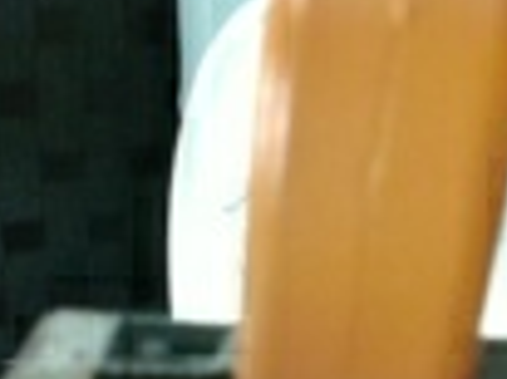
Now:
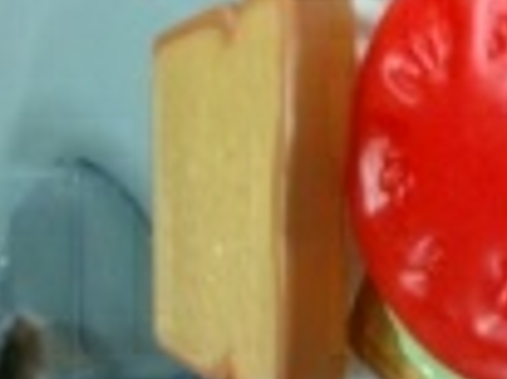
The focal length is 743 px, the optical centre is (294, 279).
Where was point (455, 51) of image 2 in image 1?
out of view
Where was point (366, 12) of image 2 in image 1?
out of view
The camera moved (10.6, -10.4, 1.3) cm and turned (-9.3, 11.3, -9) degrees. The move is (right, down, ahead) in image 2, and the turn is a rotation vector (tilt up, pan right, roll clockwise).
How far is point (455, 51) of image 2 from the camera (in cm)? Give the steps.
In image 1: out of view, so can't triangulate
Estimated depth ~ 10.9 cm
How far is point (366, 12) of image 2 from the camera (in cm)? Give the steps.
In image 1: out of view, so can't triangulate
Estimated depth ~ 15.0 cm
